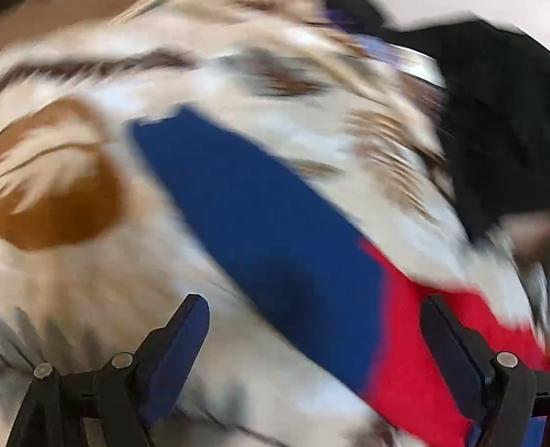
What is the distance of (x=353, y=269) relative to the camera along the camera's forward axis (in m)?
0.235

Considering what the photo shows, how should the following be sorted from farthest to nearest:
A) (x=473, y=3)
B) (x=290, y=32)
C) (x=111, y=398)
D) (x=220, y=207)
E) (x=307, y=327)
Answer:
1. (x=473, y=3)
2. (x=290, y=32)
3. (x=220, y=207)
4. (x=307, y=327)
5. (x=111, y=398)

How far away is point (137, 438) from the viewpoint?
4.7 cm

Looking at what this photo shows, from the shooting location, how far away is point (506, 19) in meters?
0.440

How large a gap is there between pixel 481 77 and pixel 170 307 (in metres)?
0.563

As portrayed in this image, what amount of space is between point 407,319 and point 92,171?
268 millimetres

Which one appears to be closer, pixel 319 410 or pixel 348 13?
pixel 319 410

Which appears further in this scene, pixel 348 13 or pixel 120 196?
pixel 348 13

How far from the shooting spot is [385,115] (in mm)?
378

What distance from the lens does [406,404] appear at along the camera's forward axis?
7.31 inches

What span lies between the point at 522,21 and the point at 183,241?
83.4 cm

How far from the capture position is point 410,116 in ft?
1.302

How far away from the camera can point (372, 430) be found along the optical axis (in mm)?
174

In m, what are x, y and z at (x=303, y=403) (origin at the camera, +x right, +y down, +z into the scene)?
(0.015, 0.112, 0.165)

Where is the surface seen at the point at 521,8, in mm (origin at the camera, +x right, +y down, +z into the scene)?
(564, -518, 399)

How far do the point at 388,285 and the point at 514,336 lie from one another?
0.259m

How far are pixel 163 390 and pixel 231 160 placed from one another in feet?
0.662

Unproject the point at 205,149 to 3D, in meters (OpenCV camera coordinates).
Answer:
(-0.059, -0.060, 0.244)

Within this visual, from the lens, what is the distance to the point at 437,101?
435 millimetres

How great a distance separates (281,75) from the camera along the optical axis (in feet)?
1.197

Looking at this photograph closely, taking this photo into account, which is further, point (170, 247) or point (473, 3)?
point (473, 3)

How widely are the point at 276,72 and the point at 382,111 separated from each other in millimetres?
154

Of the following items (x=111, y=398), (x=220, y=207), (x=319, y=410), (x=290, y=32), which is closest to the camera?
(x=111, y=398)
